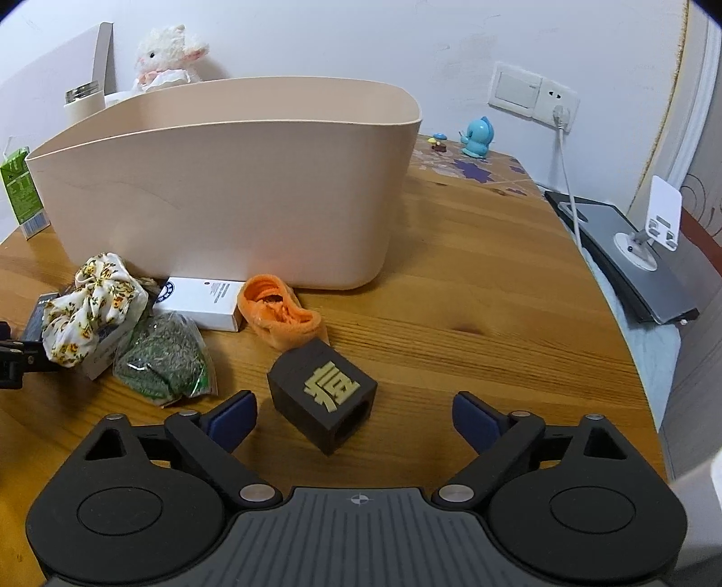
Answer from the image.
1. how far away is the point at <203, 69> from the camera in this shot
A rough figure will do.
46 centimetres.
2. Distance from the blue figurine @ <479, 138> to the orange sock @ <280, 316>? A rough figure will do.
46 centimetres.
3. Please give distance of the white box @ <199, 303> from the gold character @ <322, 392>. A rough figure will do.
10 centimetres.
4. is the white box @ <199, 303> nearer to camera compared to the gold character @ <322, 392>
No.
5. Find the real distance, not the image one, between the large beige bin @ <216, 198> and the floral scrunchie @ <90, 303>. A rough figure will do.
9 centimetres.
